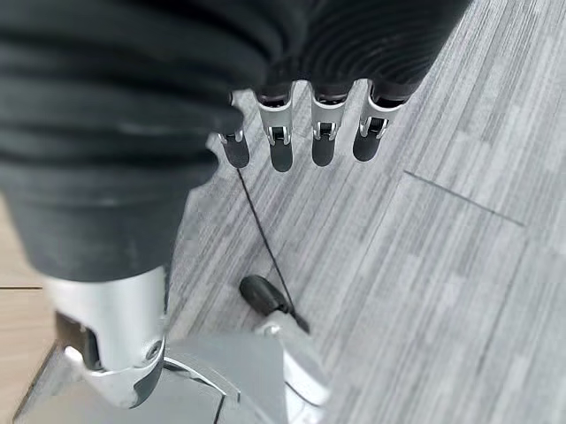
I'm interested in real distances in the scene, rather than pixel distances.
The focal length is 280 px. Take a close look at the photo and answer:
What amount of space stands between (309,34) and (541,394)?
36.00 inches

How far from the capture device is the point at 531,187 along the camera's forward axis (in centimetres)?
67.5

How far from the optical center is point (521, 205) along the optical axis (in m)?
0.67

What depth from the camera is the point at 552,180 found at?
67.8cm

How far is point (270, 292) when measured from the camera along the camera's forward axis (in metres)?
0.60

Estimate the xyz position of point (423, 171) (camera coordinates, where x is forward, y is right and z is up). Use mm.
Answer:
(676, 374, 128)

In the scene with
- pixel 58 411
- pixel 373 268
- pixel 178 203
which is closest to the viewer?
pixel 178 203

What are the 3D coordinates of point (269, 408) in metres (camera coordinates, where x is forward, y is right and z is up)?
(0.213, 0.000, -0.141)

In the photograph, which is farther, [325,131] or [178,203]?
[325,131]

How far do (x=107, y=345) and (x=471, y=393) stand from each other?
31.04 inches

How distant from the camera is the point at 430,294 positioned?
24.81 inches

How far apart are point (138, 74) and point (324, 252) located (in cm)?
61.9

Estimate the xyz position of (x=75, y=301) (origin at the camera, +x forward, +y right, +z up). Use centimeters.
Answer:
(6.4, -4.5, -1.8)

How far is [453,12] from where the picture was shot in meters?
0.07

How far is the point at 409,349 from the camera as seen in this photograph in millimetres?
609

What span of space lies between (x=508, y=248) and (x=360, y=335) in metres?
0.41

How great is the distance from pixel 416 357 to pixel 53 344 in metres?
0.78

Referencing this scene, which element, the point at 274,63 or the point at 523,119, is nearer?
the point at 274,63

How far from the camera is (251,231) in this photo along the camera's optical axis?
25.26 inches

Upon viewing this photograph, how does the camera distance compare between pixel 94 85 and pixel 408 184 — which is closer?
pixel 94 85

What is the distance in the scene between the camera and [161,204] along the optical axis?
0.195 ft

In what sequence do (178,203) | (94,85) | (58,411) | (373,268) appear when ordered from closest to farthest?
(94,85) < (178,203) < (58,411) < (373,268)

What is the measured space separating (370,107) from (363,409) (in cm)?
65.6
